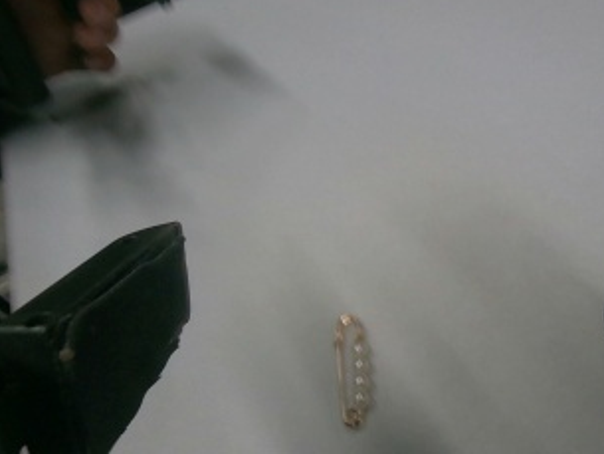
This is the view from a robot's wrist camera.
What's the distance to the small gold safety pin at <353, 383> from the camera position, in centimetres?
14.9 centimetres

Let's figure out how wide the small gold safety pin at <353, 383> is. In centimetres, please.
1.2 centimetres

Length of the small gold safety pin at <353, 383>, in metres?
0.040 metres

